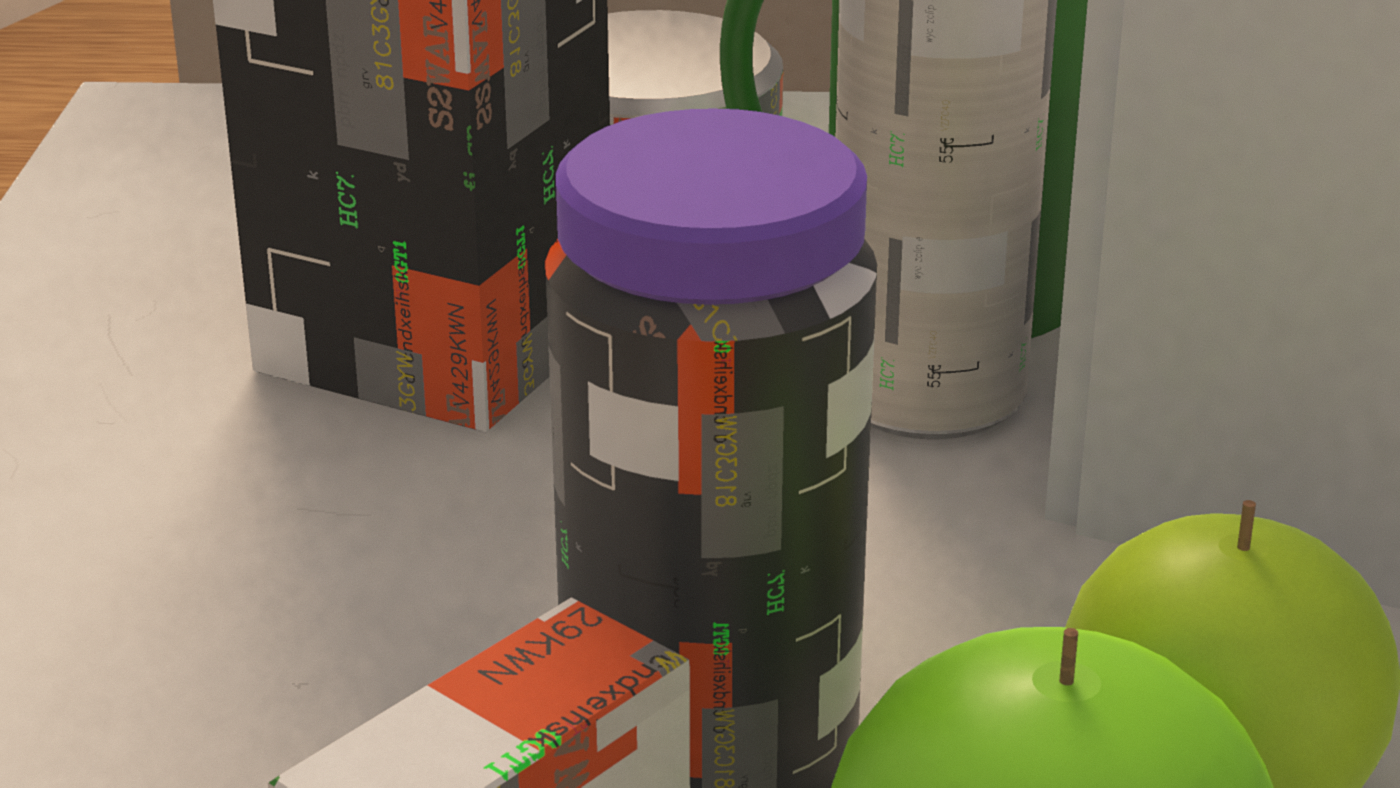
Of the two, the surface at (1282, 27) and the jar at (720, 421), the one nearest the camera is the jar at (720, 421).
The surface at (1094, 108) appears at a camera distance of 53 cm.
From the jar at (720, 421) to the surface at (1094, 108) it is 15 cm.
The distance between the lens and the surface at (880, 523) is 59 cm.
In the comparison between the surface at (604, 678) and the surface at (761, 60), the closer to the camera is the surface at (604, 678).
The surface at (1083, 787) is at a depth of 39 cm.
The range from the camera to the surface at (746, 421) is 43 cm.
